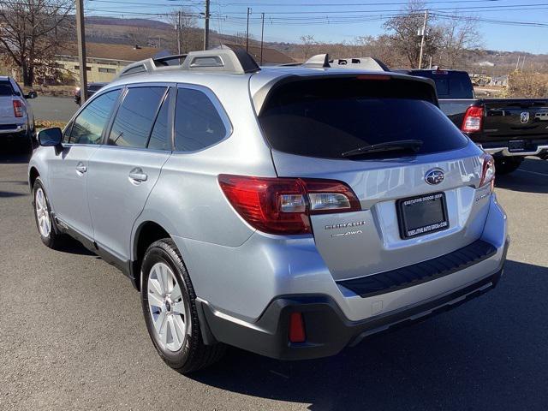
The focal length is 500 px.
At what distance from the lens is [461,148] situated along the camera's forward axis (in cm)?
304

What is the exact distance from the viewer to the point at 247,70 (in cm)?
284

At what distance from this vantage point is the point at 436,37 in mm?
62781

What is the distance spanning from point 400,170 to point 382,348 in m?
1.41

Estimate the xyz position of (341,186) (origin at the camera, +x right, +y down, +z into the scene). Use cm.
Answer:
(32, -9, 238)

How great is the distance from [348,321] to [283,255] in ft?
1.48

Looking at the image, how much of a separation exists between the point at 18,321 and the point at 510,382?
338cm

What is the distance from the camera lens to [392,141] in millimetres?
2699

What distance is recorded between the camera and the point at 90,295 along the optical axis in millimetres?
4129

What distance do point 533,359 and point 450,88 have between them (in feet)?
27.3

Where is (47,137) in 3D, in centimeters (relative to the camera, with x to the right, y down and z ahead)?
(-203, -61, 446)

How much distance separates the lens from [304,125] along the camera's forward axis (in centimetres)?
252

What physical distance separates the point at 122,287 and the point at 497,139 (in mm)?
6660

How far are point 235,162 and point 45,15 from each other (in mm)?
53496

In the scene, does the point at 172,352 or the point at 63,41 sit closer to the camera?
the point at 172,352

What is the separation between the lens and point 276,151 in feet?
7.88

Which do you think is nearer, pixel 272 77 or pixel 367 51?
pixel 272 77

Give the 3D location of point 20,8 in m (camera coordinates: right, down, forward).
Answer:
(-23.87, -18.56, 46.69)

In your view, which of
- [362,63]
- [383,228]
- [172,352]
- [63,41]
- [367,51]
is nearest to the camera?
[383,228]

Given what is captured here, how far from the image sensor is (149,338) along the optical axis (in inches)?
136

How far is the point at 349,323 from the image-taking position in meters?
2.36

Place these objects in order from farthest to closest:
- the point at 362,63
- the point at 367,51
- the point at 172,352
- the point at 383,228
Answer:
the point at 367,51 > the point at 362,63 > the point at 172,352 > the point at 383,228

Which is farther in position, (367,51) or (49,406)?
(367,51)
